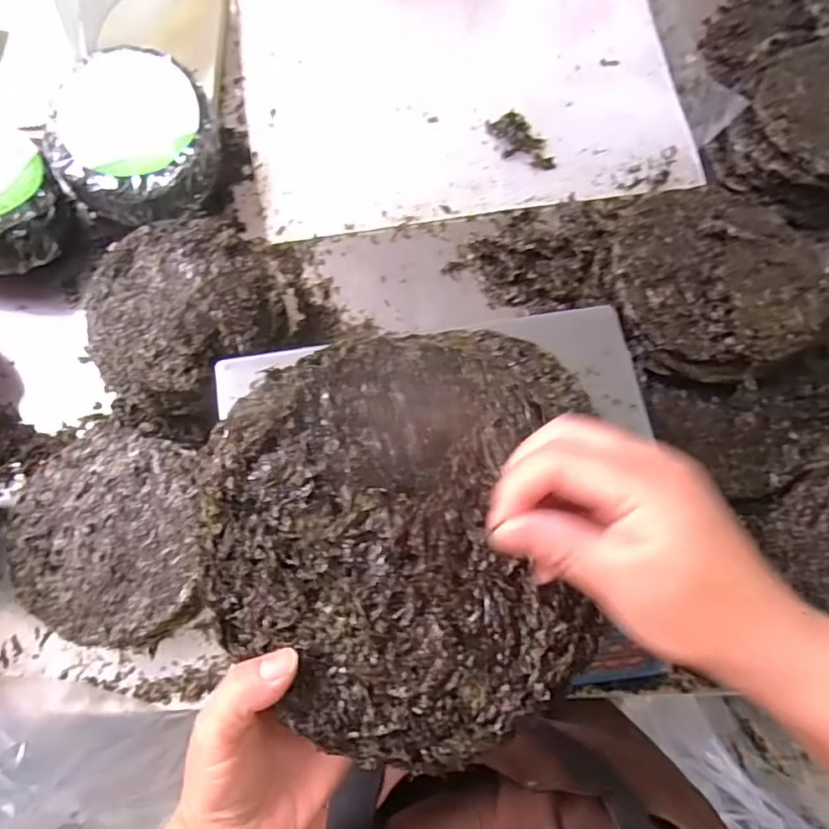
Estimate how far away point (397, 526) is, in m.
0.260
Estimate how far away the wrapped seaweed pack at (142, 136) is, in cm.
66.8
